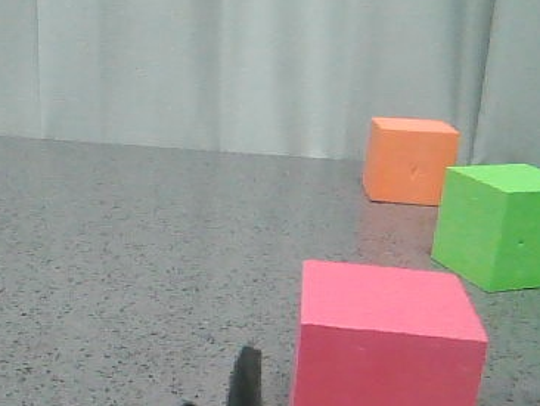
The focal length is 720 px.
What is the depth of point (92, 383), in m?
0.31
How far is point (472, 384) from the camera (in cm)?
23.7
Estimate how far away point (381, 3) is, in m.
0.69
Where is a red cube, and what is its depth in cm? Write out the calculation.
Position in the image: (393, 337)
Edge pixels: (296, 368), (478, 387)
Apparent size = sqrt((478 - 296)^2 + (387 - 368)^2) = 183 px
Physical size ≈ 5.9 cm
Depth = focal length * physical size / apparent size = 720 * 5.9 / 183 = 23.2 cm
